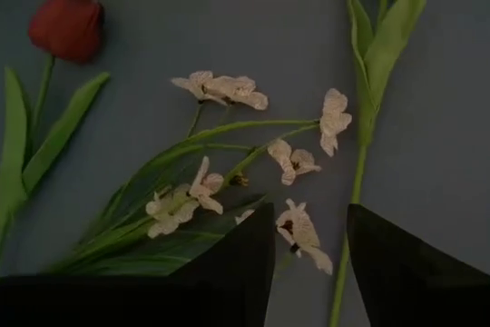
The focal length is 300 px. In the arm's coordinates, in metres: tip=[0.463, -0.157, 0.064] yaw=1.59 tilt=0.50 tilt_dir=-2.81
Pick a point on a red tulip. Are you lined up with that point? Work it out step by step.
Red tulip: pixel (66, 27)
Where the gripper would land: (321, 209)
Offset right in the image ≈ -0.149 m
Offset up in the image ≈ 0.108 m
Image right, in the arm's axes = (cos(yaw), sin(yaw)) = (cos(1.59), sin(1.59)) = (-0.019, 1.000)
Image up, in the arm's axes = (-sin(yaw), cos(yaw)) = (-1.000, -0.019)
Move = offset right * image right + offset up * image up = -0.149 * (-0.019, 1.000) + 0.108 * (-1.000, -0.019) = (-0.105, -0.151) m
Target = tip + move = (0.463, -0.157) + (-0.105, -0.151) = (0.358, -0.308) m
Length of the move = sqrt((-0.105)^2 + (-0.151)^2) = 0.184 m
Lined up (within 0.02 m)? 0.184 >= 0.02, so no
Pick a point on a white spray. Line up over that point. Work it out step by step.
White spray: pixel (233, 177)
Where the gripper would land: (321, 209)
Offset right in the image ≈ -0.051 m
Offset up in the image ≈ 0.018 m
Image right, in the arm's axes = (cos(yaw), sin(yaw)) = (cos(1.59), sin(1.59)) = (-0.019, 1.000)
Image up, in the arm's axes = (-sin(yaw), cos(yaw)) = (-1.000, -0.019)
Move = offset right * image right + offset up * image up = -0.051 * (-0.019, 1.000) + 0.018 * (-1.000, -0.019) = (-0.017, -0.051) m
Target = tip + move = (0.463, -0.157) + (-0.017, -0.051) = (0.446, -0.208) m
Length of the move = sqrt((-0.017)^2 + (-0.051)^2) = 0.054 m
Lined up before the move (within 0.02 m)? 0.054 >= 0.02, so no
